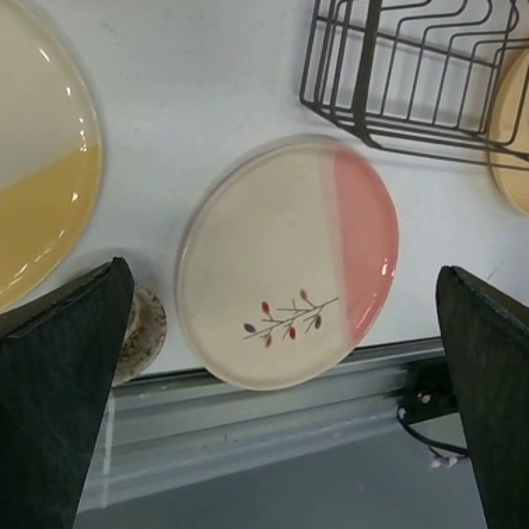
direction to move the dish rack seen at column 426, row 10 to reach the plate seen at column 293, row 244, left or right: left
Vertical direction in the photo, the dish rack seen at column 426, row 10 to the plate seen at column 293, row 244: down.
